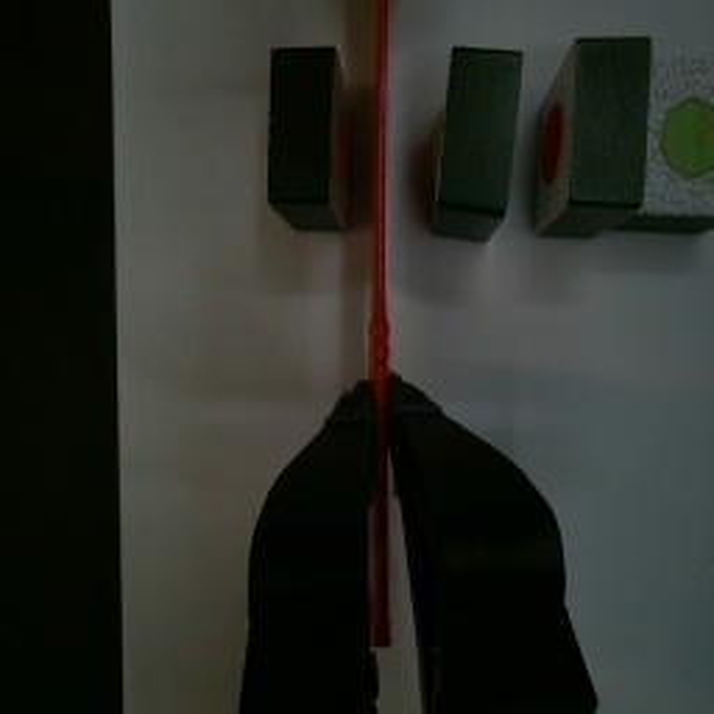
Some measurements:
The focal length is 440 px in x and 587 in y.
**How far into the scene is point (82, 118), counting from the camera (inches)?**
It's about 7.0 in away.

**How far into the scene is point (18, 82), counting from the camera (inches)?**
It's about 7.1 in away.

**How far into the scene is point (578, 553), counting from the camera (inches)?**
It's about 6.3 in away.

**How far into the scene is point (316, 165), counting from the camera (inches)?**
It's about 5.3 in away.

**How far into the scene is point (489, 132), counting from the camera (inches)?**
It's about 4.7 in away.

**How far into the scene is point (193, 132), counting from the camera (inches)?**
It's about 6.8 in away.

